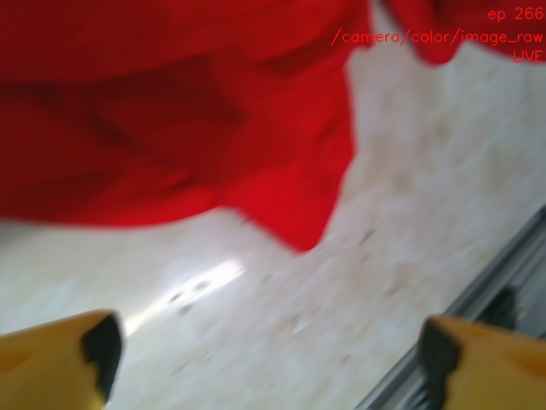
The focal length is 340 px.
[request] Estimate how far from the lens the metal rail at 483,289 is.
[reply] Estimated at 38.1 centimetres.
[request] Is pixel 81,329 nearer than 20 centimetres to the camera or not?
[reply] yes
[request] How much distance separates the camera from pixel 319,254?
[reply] 21.4 centimetres or so.
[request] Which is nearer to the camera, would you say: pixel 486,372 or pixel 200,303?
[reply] Pretty sure it's pixel 486,372.
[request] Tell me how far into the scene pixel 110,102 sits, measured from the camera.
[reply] It's roughly 11.6 centimetres from the lens.
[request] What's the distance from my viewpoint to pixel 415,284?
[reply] Looks like 28.8 centimetres.
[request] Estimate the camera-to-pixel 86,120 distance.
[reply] 11.5 centimetres, roughly.
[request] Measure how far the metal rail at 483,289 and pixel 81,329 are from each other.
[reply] Approximately 42.5 centimetres.
